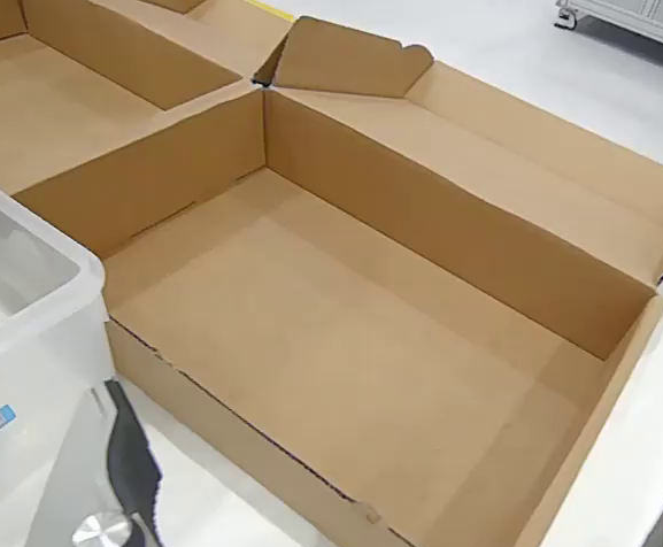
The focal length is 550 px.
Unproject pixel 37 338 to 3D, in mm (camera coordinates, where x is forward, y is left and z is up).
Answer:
(251, 123, -28)

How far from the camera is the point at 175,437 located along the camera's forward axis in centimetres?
31.0

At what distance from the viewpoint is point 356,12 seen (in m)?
2.681

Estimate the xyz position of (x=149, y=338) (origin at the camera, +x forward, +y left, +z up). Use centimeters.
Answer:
(35.2, 11.0, -4.0)

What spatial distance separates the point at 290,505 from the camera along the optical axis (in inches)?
10.93

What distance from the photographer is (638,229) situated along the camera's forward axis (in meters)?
0.435

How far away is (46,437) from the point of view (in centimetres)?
28.7

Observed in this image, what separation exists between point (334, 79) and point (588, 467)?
37.6cm

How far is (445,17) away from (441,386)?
2.860 m

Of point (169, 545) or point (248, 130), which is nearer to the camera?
point (169, 545)

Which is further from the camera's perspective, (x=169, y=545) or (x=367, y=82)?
(x=367, y=82)

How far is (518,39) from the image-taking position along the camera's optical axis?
8.894 ft

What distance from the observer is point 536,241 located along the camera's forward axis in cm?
35.1

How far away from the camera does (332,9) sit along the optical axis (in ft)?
8.733

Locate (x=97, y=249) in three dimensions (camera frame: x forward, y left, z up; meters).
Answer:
(0.395, 0.154, 0.014)

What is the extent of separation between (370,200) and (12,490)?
0.285m

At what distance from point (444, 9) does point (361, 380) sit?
2965 millimetres

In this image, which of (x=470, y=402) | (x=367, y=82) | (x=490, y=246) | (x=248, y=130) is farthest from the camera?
(x=367, y=82)

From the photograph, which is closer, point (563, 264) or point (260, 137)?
point (563, 264)

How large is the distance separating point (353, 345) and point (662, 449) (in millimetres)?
211

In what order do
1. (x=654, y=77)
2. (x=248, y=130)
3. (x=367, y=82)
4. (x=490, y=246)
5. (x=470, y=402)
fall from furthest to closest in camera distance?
(x=654, y=77) > (x=367, y=82) > (x=248, y=130) > (x=490, y=246) > (x=470, y=402)

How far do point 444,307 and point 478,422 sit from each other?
9.4cm

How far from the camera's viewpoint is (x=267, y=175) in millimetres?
481
